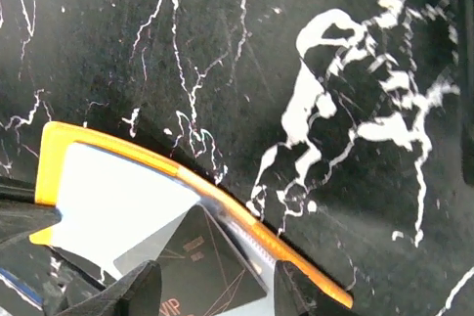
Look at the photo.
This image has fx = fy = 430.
From the fingertips, the distance to the black credit card seen at (209,281) comes to 0.066 metres.
